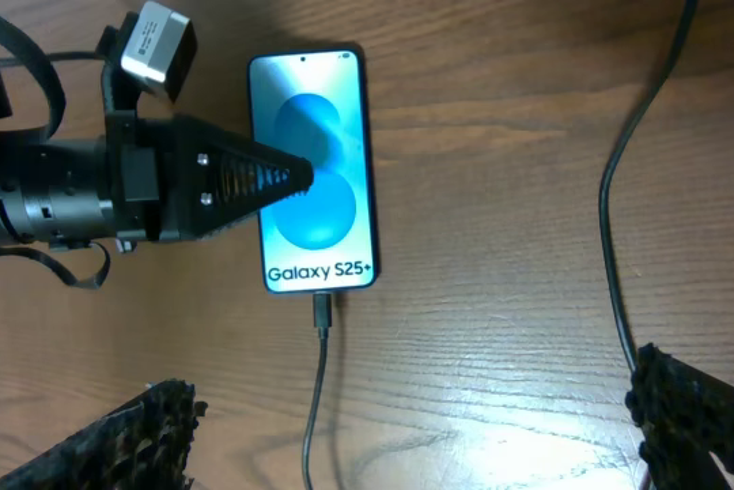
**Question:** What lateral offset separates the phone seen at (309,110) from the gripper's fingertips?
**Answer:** 5.9 centimeters to the left

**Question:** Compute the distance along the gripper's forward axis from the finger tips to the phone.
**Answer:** approx. 23.4 centimeters

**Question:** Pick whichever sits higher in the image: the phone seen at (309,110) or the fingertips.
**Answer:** the phone seen at (309,110)

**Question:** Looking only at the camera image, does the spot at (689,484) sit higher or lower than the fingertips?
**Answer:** lower

